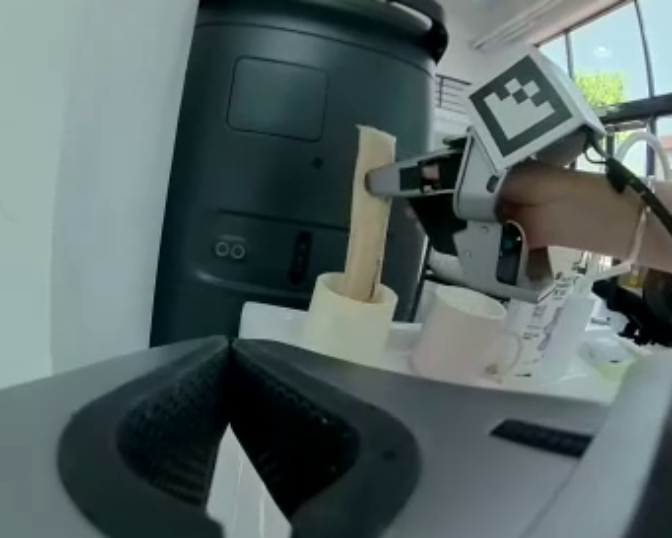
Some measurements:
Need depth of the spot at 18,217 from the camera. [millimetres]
Around 120 mm.

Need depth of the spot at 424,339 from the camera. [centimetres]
Roughly 35.9 cm from the viewpoint.

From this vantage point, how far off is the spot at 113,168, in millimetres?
Looks like 192 mm.

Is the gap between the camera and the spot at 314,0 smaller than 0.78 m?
Yes.

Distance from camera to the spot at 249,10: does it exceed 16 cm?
Yes.

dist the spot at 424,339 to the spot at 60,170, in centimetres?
Roughly 38.2 cm.

